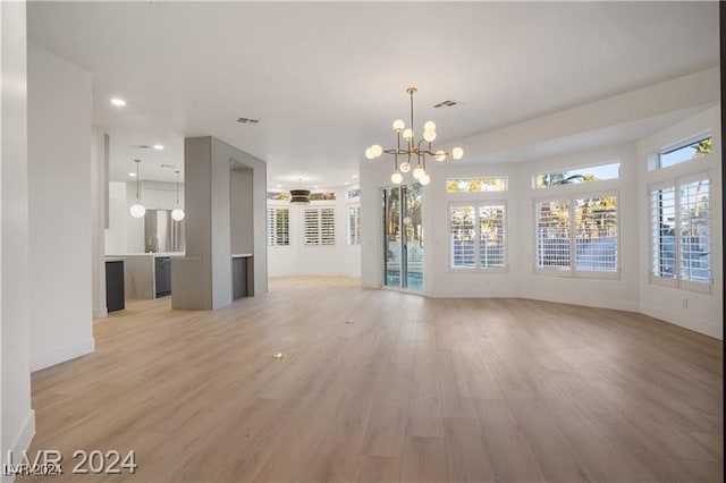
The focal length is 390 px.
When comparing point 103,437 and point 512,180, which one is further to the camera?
point 512,180

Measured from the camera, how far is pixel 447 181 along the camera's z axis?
841cm

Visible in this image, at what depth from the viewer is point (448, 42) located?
3.74 metres

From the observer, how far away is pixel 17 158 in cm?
204

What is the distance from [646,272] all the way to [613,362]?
327 centimetres

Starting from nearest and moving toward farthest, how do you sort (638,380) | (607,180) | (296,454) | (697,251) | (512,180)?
1. (296,454)
2. (638,380)
3. (697,251)
4. (607,180)
5. (512,180)

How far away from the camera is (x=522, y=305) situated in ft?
23.5

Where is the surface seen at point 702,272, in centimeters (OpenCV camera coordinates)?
(436, 40, 506)

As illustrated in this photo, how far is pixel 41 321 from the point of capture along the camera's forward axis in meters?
3.73

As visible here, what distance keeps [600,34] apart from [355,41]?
228 cm

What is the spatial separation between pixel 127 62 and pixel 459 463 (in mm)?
4735

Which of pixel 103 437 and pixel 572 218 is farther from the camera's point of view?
pixel 572 218

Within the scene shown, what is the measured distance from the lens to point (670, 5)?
10.6 feet

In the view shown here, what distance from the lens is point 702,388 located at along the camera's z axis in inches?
121

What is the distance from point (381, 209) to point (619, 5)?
6947mm

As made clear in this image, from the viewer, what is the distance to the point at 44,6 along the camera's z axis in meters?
3.13

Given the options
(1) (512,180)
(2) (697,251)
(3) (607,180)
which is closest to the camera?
(2) (697,251)

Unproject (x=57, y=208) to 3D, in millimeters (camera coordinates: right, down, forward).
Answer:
(-3005, -329, 3875)

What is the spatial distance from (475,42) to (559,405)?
10.5 feet

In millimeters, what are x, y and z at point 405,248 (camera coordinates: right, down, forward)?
(1007, 175, 9336)

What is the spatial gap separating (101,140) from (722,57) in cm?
760

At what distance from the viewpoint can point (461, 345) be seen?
175 inches

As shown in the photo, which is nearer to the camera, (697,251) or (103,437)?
(103,437)
